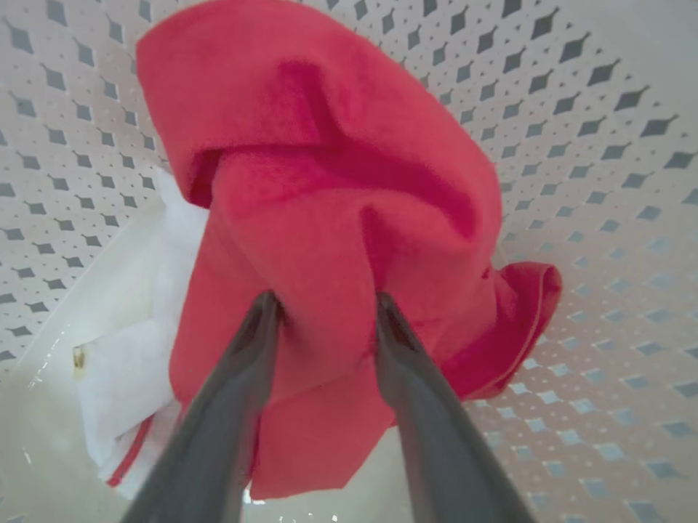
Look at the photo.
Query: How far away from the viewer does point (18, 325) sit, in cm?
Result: ~15.7 cm
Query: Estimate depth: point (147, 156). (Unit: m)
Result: ~0.172 m
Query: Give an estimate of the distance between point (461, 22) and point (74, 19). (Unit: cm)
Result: ~12.4 cm
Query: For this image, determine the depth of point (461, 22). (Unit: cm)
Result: ~10.9 cm
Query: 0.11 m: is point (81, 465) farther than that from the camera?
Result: yep
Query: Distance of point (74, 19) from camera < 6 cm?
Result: nope
